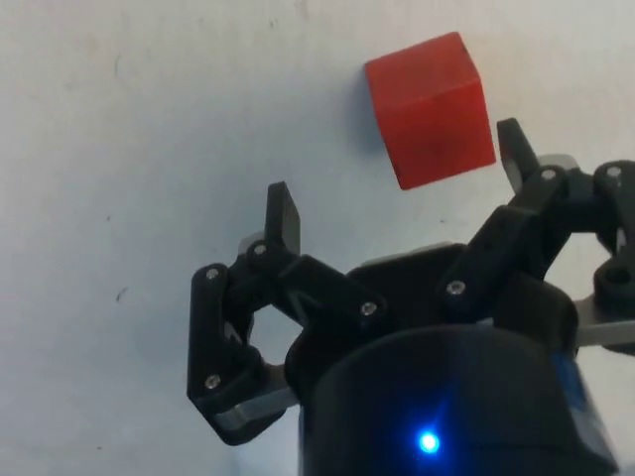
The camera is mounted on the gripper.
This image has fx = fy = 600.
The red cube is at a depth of twenty-seven centimetres.
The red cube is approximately five centimetres in width.
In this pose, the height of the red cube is five centimetres.
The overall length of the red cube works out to seven centimetres.
